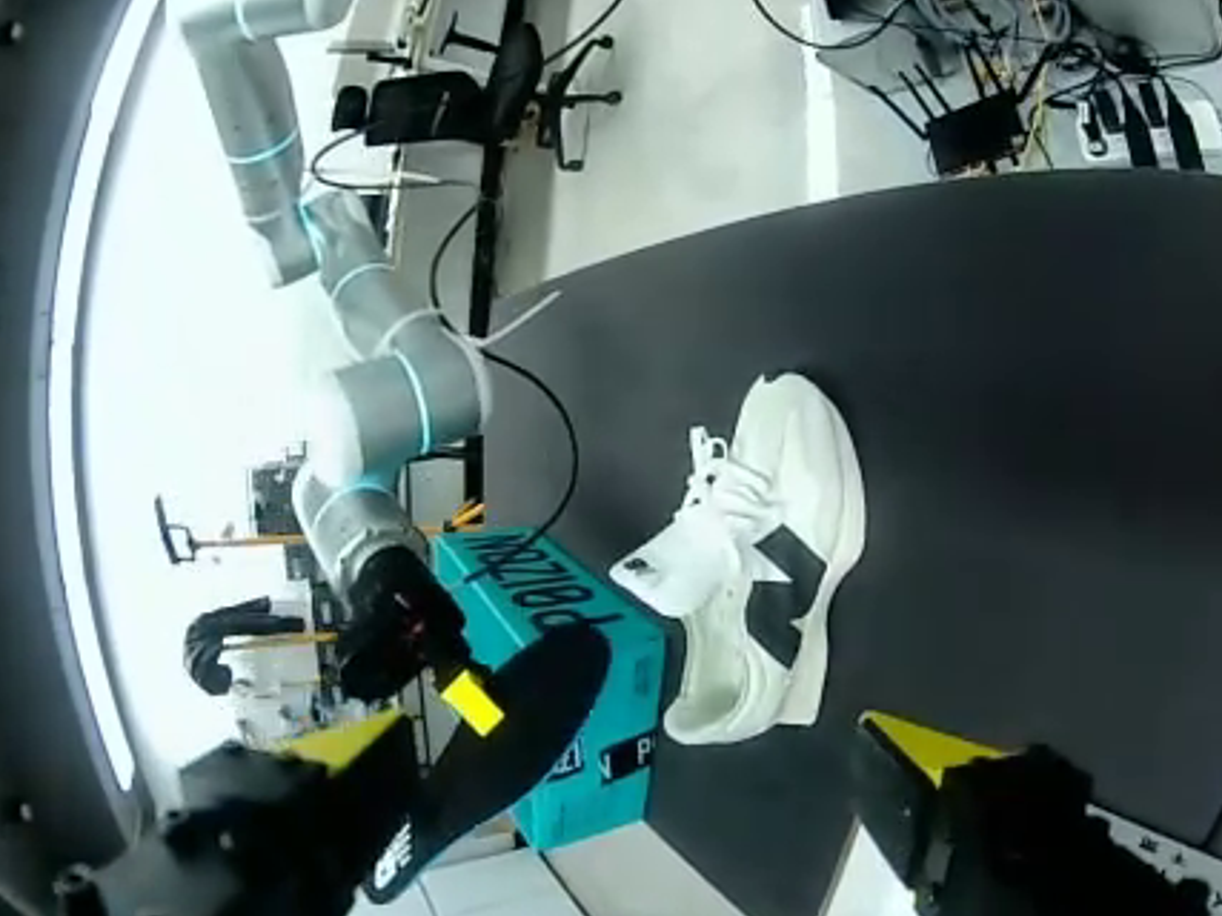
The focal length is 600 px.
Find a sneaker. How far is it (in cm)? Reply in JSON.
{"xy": [762, 542], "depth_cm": 41.7}
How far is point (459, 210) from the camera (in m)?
3.127
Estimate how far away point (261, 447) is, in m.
2.807
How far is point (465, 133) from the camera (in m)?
2.100
